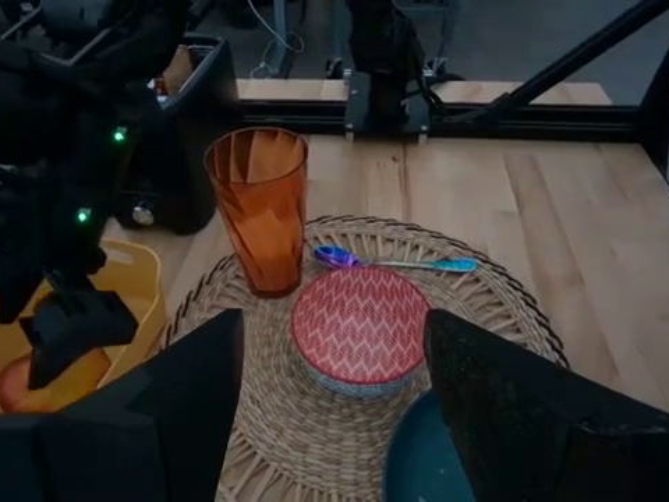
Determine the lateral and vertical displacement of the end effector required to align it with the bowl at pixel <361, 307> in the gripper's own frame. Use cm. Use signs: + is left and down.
[-4.2, 12.2]
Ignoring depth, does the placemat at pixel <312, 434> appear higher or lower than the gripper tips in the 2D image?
lower
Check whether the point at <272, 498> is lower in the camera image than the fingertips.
yes
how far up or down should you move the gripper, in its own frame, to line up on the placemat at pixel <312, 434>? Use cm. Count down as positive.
21.3
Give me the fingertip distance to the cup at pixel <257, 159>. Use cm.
34.6
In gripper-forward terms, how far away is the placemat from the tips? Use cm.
20.6
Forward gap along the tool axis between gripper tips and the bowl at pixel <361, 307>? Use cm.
26.0
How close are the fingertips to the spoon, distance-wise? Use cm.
39.1
